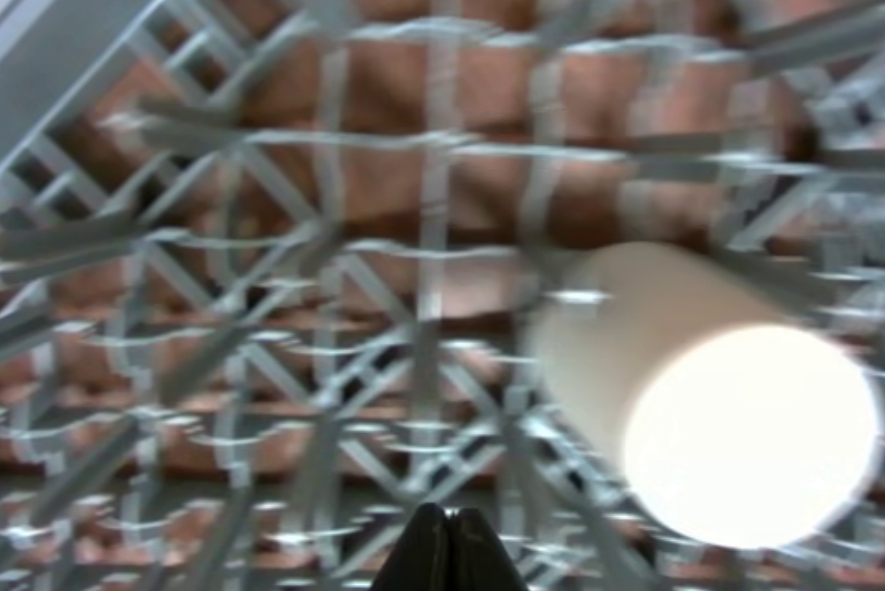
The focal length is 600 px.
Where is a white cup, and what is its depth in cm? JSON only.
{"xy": [725, 405], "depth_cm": 13.5}
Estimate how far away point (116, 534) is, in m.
0.256
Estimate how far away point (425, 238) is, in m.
0.227
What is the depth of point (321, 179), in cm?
22.0
